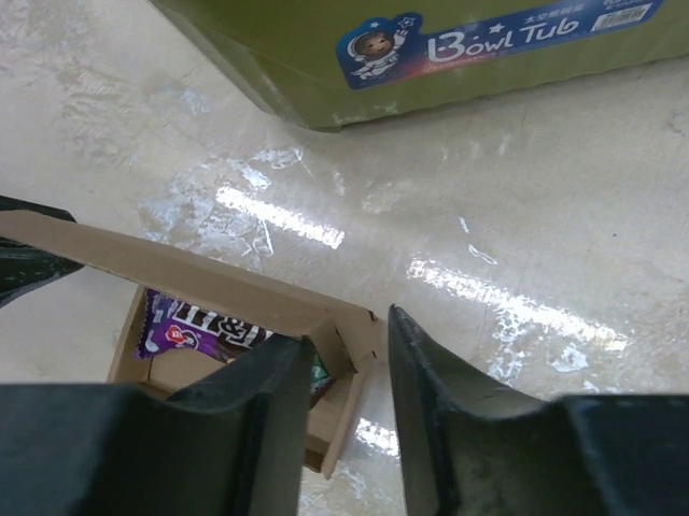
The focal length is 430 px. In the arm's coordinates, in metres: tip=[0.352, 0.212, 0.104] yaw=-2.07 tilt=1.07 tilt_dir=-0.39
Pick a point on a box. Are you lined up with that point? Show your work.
Box: at (326, 327)
Spot straight below the gripper: (382, 326)
Gap right in the image ≈ -0.002 m
Gap up in the image ≈ -0.005 m
Image right, in the arm's axes = (cos(yaw), sin(yaw)) = (cos(-2.07), sin(-2.07)) = (-0.479, -0.878)
Image up, in the arm's axes = (-sin(yaw), cos(yaw)) = (0.878, -0.479)
Move = gap right · image right + gap up · image up = -0.002 · (-0.479, -0.878) + (-0.005) · (0.878, -0.479) = (-0.003, 0.004) m
Target = tip + move = (0.352, 0.212) + (-0.003, 0.004) = (0.349, 0.216) m
Length of the move = √((-0.003)² + 0.004²) = 0.005 m
Lined up (within 0.02 m)? 0.005 < 0.02, so yes
